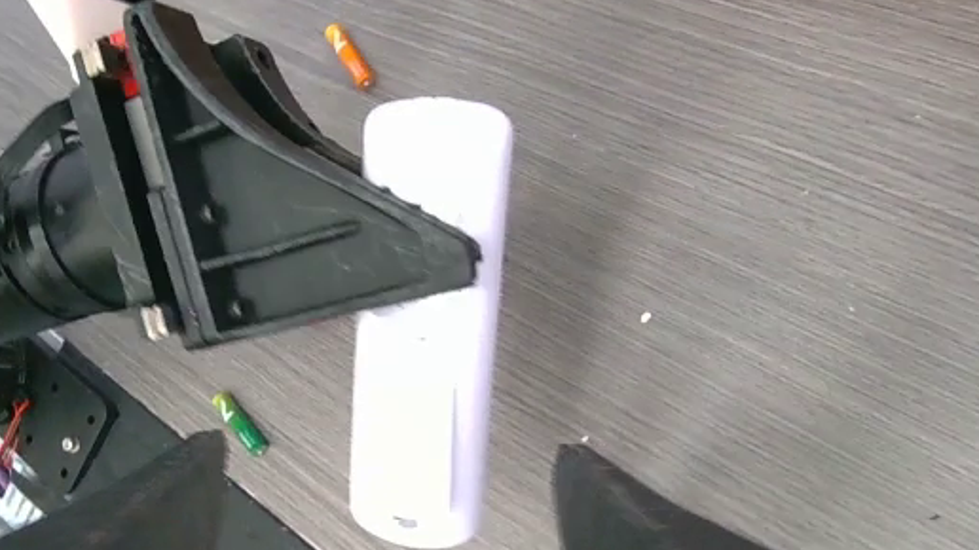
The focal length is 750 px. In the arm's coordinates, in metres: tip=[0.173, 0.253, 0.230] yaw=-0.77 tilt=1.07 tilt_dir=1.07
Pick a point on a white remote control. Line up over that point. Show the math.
White remote control: at (439, 150)
Where the gripper would land: (600, 464)
Gap right in the picture ≈ -0.010 m
Gap up in the picture ≈ 0.086 m
Picture right, in the arm's axes = (cos(yaw), sin(yaw)) = (cos(-0.77), sin(-0.77)) = (0.718, -0.696)
Picture up, in the arm's axes = (-sin(yaw), cos(yaw)) = (0.696, 0.718)
Move = gap right · picture right + gap up · picture up = -0.010 · (0.718, -0.696) + 0.086 · (0.696, 0.718) = (0.053, 0.069) m
Goal = tip + move = (0.173, 0.253) + (0.053, 0.069) = (0.226, 0.322) m
Length of the move = √(0.053² + 0.069²) = 0.087 m
Lined up to begin with (within 0.02 m)? 0.087 ≥ 0.02, so no
